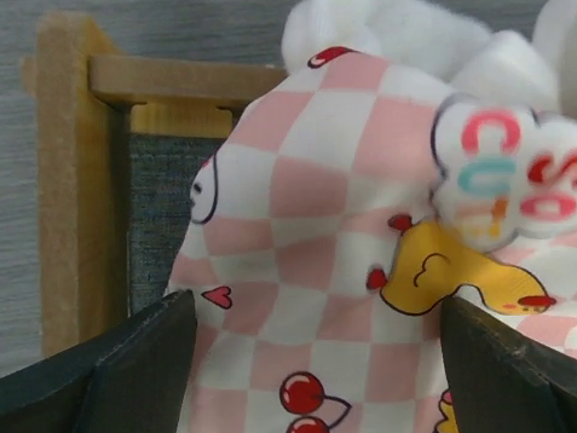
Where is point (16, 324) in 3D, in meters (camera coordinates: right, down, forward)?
(-0.120, 0.048, 0.237)

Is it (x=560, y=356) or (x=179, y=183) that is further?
(x=179, y=183)

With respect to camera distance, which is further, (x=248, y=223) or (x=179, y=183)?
(x=179, y=183)

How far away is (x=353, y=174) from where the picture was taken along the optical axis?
125mm

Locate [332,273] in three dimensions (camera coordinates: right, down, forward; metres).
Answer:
(0.011, 0.015, 0.134)

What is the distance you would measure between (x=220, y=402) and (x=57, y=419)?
73mm

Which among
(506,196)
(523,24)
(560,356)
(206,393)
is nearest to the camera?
(560,356)

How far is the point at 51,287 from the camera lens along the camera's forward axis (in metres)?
0.133

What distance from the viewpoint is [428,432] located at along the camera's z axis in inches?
5.51

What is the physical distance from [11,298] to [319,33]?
181mm

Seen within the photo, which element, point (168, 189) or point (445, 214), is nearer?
point (445, 214)

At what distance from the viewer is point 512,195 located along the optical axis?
0.122 meters

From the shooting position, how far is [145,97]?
0.148 m

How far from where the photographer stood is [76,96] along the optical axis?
0.133m

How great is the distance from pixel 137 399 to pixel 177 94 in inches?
3.13

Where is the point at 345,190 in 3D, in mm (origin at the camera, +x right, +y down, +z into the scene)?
(14, -6, 126)

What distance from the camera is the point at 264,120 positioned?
129 mm

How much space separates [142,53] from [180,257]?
0.133 meters

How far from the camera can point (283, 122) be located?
128 mm

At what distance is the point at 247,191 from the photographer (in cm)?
12.8

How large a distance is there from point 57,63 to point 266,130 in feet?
0.172

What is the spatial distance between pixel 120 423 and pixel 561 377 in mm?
77

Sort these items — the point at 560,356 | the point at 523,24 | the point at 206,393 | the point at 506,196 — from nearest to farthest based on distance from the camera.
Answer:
the point at 560,356, the point at 506,196, the point at 206,393, the point at 523,24
